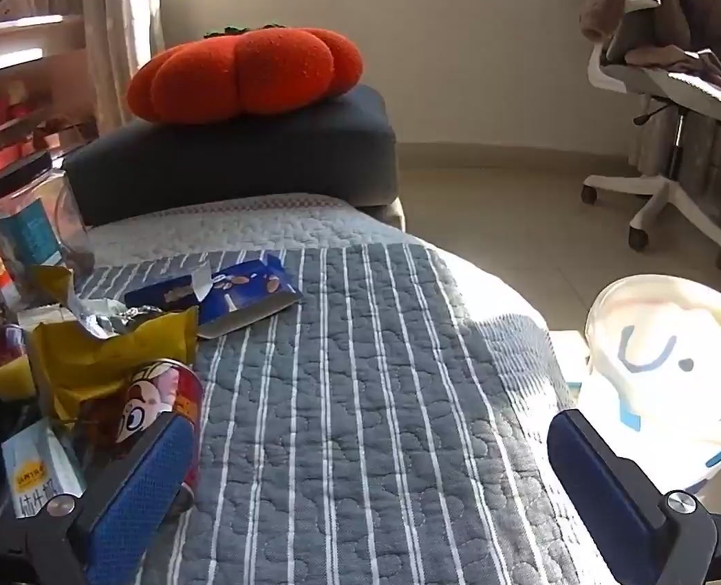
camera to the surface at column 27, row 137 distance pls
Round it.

102 cm

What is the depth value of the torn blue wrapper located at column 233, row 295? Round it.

35 cm

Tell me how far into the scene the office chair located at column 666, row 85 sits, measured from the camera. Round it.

75 cm

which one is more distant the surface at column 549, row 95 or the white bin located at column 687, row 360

The surface at column 549, row 95

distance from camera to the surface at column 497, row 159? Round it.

151 cm

